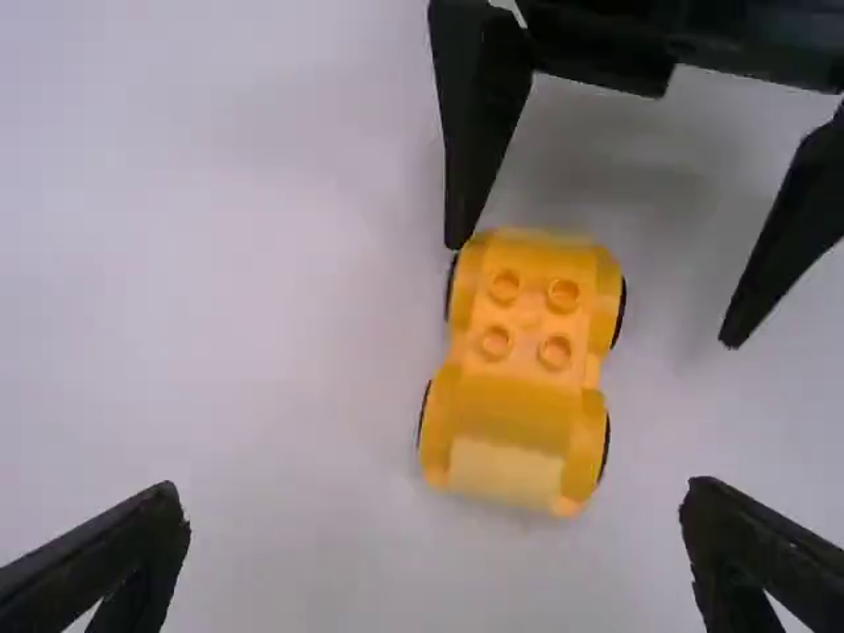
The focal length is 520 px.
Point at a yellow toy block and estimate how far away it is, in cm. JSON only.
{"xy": [514, 425], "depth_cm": 14.8}
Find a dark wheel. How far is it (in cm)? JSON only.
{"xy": [620, 317], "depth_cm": 17.1}
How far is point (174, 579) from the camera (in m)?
0.091
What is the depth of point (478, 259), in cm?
16.3
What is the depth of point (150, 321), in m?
0.213
